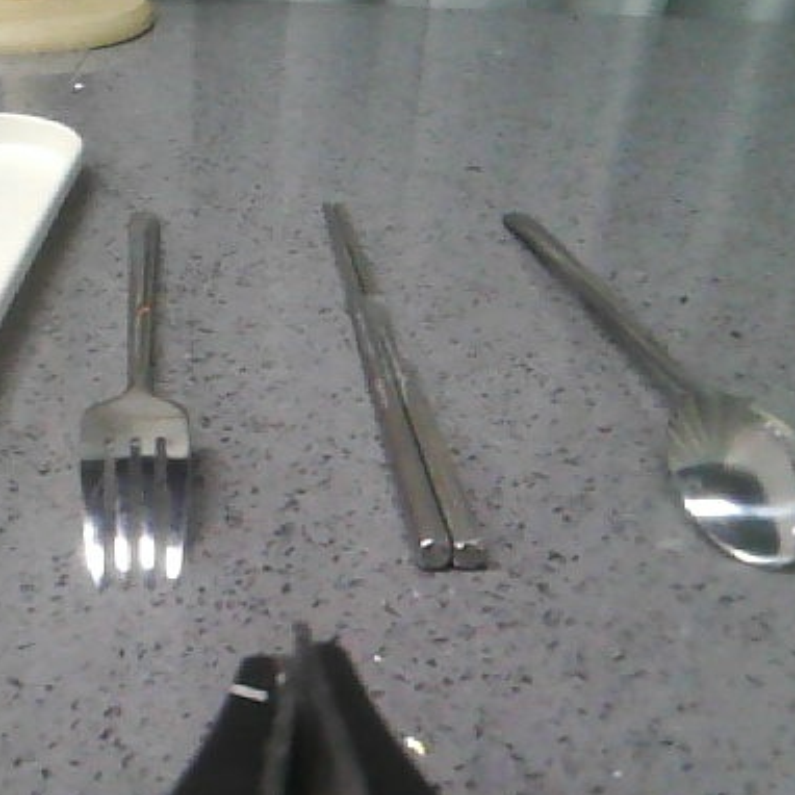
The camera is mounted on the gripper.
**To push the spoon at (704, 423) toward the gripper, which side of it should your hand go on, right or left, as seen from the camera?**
right

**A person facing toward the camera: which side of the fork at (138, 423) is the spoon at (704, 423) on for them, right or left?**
left

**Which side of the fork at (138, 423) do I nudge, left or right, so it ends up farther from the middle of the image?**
right

